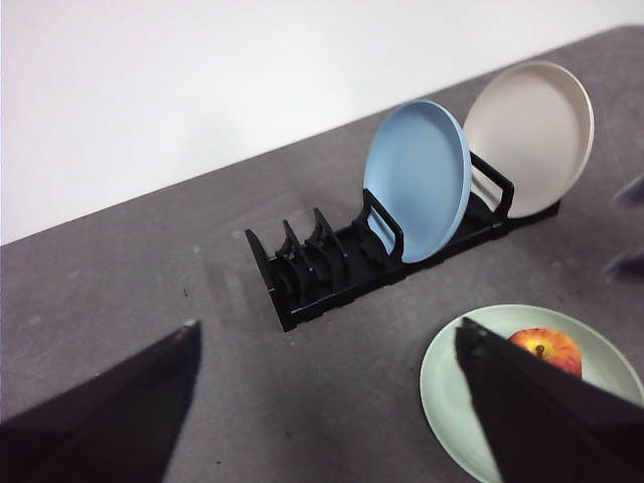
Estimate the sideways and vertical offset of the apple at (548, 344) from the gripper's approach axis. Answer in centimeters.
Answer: right 20.2 cm, then down 16.5 cm
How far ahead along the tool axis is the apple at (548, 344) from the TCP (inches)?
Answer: 9.8 in
